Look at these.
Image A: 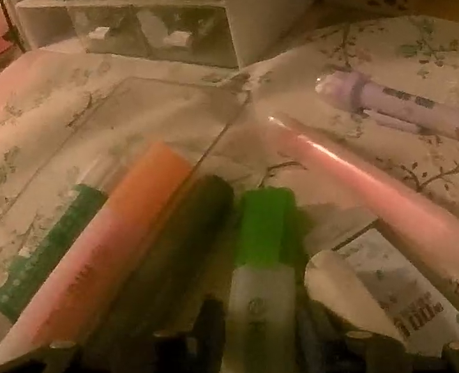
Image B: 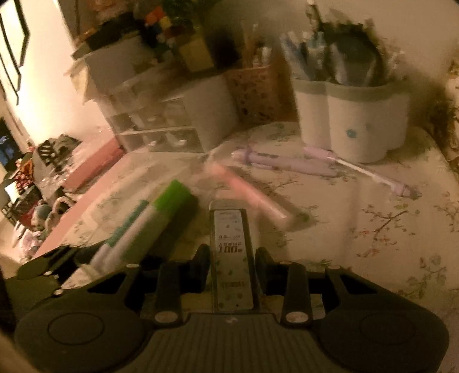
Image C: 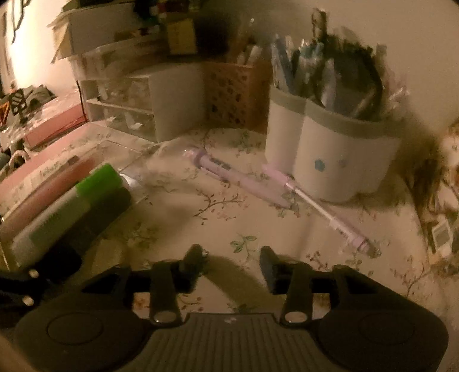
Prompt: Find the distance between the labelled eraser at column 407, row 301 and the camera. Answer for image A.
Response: 158 mm

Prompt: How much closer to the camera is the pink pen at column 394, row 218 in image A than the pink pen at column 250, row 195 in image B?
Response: 44 mm

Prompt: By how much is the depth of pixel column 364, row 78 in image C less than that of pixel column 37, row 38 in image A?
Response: 244 mm

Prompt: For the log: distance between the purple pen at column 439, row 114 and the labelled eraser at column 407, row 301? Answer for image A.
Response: 99 mm

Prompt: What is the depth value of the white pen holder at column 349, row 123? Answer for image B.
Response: 197 mm

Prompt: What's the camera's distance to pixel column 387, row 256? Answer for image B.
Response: 137 mm

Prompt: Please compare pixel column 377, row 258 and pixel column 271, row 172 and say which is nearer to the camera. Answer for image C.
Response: Pixel column 377, row 258

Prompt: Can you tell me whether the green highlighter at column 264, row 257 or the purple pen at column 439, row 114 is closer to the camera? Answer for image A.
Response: The green highlighter

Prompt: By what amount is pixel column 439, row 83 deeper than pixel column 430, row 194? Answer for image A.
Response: 44 mm

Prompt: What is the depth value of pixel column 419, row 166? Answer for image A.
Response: 207 mm

